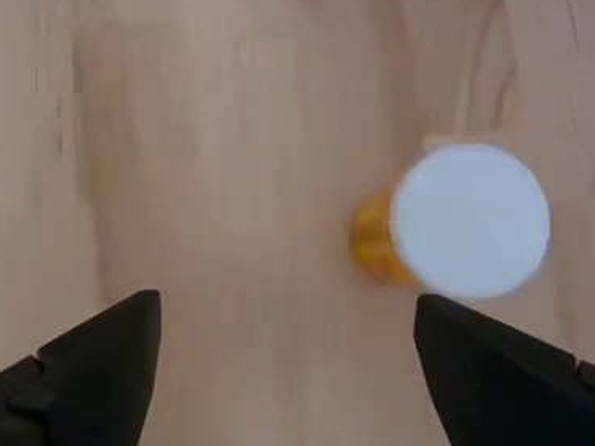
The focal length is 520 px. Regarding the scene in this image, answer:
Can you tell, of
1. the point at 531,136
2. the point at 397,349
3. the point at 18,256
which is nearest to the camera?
the point at 18,256

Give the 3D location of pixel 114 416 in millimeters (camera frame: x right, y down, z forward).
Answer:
(-29, 30, 78)

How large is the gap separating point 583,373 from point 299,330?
0.468ft

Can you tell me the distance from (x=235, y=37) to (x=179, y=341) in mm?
130

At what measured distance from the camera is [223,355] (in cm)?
20.3

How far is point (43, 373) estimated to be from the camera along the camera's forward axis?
6.7cm

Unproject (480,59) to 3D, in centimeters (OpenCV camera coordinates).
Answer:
(8.0, -7.2, 23.7)

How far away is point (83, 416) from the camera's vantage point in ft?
0.217

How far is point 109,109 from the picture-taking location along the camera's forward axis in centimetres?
20.9

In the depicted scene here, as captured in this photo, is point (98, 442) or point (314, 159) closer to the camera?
point (98, 442)

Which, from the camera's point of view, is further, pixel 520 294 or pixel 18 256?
pixel 520 294

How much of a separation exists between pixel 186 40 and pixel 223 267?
0.098 meters

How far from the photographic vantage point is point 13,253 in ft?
0.637

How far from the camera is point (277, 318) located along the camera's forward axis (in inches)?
8.21

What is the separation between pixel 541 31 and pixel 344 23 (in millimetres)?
90

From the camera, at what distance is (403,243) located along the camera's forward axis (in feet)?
0.496

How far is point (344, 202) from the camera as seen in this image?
21.9 cm

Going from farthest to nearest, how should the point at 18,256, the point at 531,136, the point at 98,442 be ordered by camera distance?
1. the point at 531,136
2. the point at 18,256
3. the point at 98,442

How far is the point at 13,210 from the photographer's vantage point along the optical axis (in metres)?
0.196

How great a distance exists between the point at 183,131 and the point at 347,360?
11.5cm

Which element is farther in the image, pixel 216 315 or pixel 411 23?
pixel 411 23

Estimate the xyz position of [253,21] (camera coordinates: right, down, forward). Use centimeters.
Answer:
(-1.9, -8.7, 22.4)
